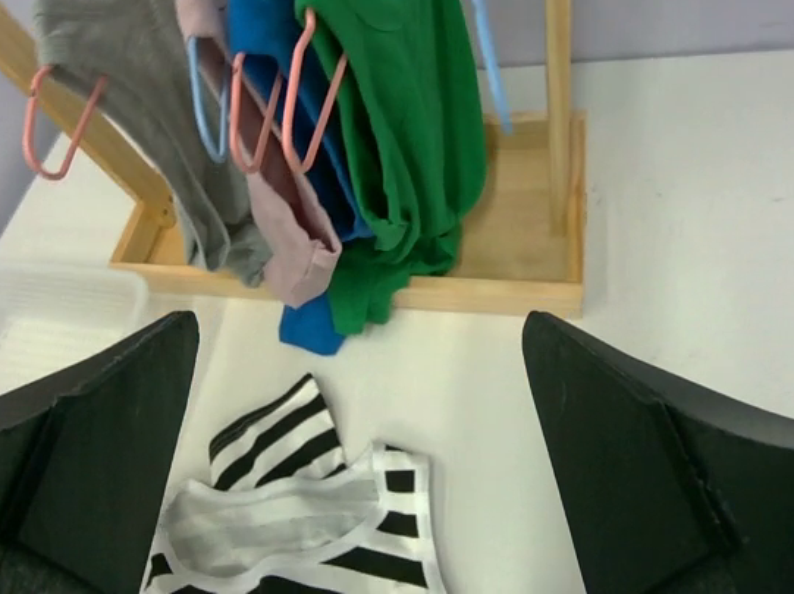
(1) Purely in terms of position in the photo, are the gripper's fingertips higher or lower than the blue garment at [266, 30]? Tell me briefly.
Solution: In the photo, the gripper's fingertips appear lower than the blue garment at [266, 30].
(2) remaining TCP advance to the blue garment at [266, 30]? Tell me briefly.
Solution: 205 mm ahead.
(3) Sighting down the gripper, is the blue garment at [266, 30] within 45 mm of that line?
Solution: no
